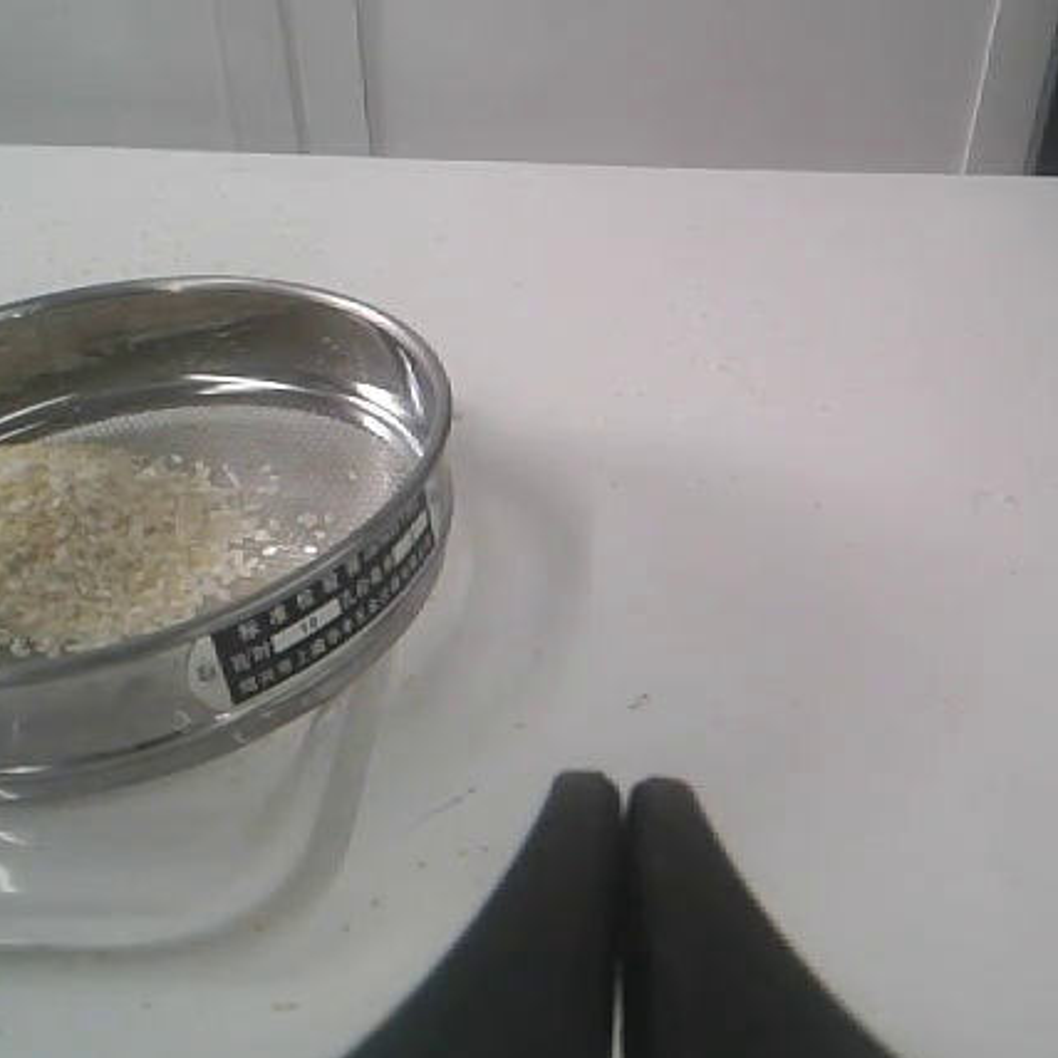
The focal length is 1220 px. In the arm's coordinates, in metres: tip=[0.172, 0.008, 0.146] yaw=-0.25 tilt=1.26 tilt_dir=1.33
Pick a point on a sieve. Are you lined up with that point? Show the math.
Sieve: pixel (310, 397)
Going straight down, the gripper lands: below the image
Gap right in the image ~ -0.115 m
Gap up in the image ~ 0.311 m
Image right, in the arm's axes = (cos(yaw), sin(yaw)) = (cos(-0.25), sin(-0.25)) = (0.969, -0.247)
Image up, in the arm's axes = (-sin(yaw), cos(yaw)) = (0.247, 0.969)
Move = gap right * image right + gap up * image up = -0.115 * (0.969, -0.247) + 0.311 * (0.247, 0.969) = (-0.035, 0.330) m
Goal = tip + move = (0.172, 0.008) + (-0.035, 0.330) = (0.137, 0.338) m
Length of the move = sqrt((-0.035)**2 + 0.330**2) = 0.332 m
Lined up (within 0.02 m)? 0.332 >= 0.02, so no
